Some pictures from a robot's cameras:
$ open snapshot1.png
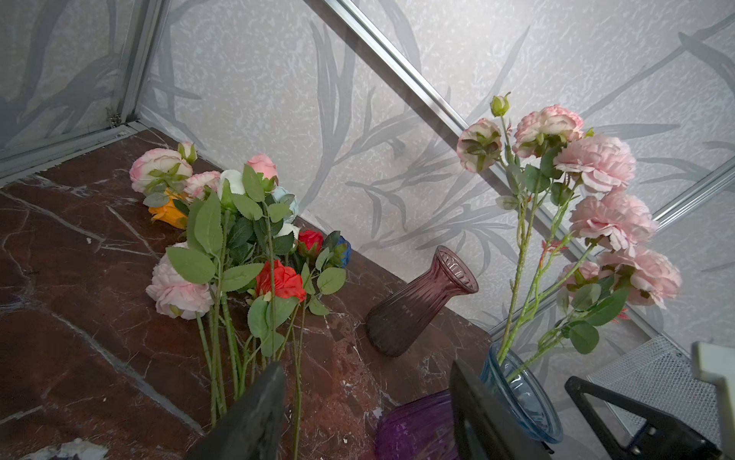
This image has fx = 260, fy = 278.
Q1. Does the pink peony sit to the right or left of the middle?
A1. right

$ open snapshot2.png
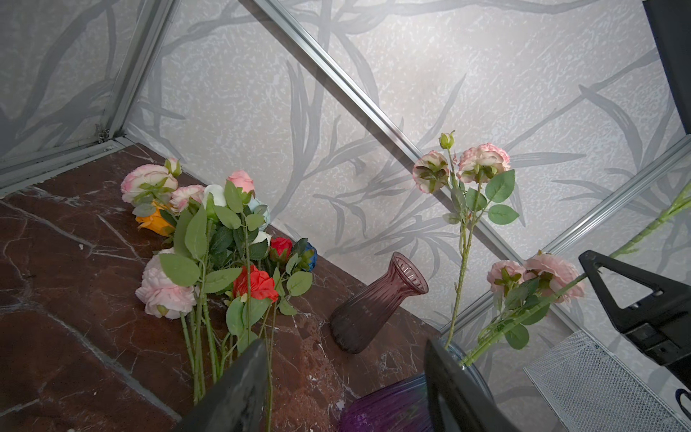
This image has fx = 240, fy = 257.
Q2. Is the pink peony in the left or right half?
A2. left

